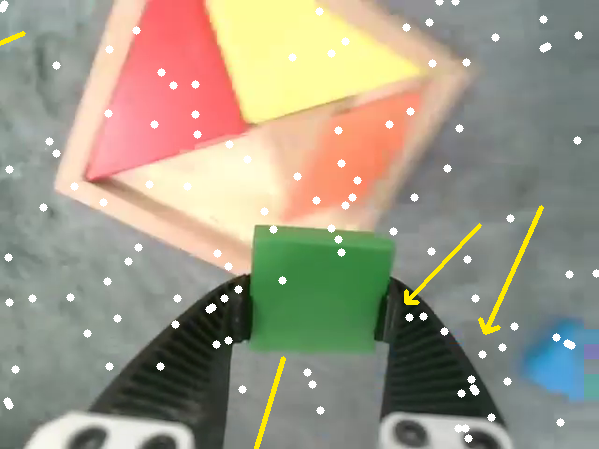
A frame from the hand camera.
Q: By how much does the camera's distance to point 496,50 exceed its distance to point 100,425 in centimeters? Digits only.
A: 9.4
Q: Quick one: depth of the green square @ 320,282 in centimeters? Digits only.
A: 12.1
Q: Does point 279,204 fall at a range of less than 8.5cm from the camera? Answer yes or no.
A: No.
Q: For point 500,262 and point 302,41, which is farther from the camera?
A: point 500,262
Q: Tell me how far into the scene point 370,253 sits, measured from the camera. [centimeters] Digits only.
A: 11.9
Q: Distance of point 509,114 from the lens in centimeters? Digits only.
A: 17.6
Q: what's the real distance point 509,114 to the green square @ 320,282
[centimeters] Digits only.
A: 11.5
